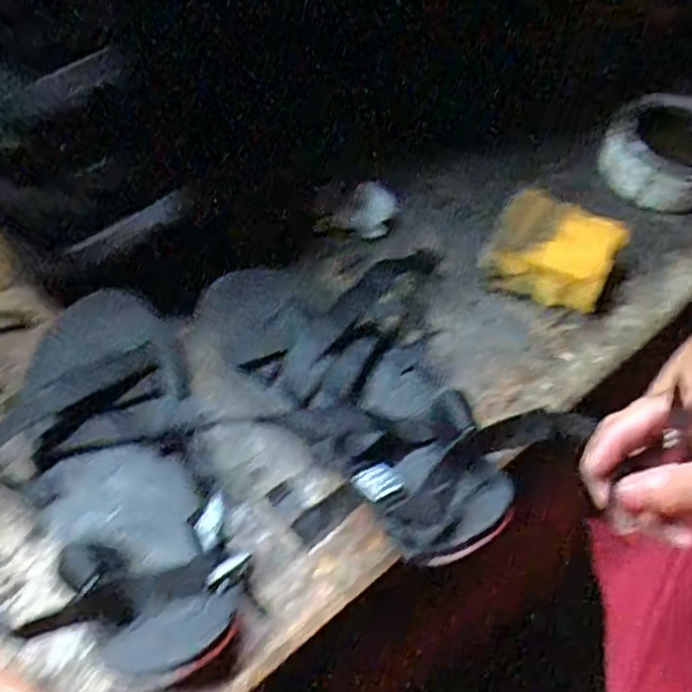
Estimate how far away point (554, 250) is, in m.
0.542
